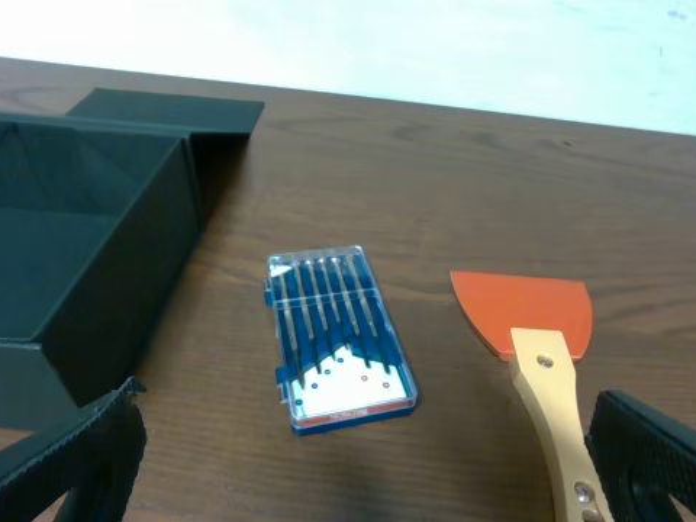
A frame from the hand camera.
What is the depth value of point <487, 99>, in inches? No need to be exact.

About 22 inches.

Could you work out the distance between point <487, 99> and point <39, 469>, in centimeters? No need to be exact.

About 59 centimeters.

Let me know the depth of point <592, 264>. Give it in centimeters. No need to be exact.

About 36 centimeters.

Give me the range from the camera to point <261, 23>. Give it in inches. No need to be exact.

About 22 inches.

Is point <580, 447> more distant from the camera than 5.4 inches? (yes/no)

Yes.

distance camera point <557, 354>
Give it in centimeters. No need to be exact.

About 28 centimeters.

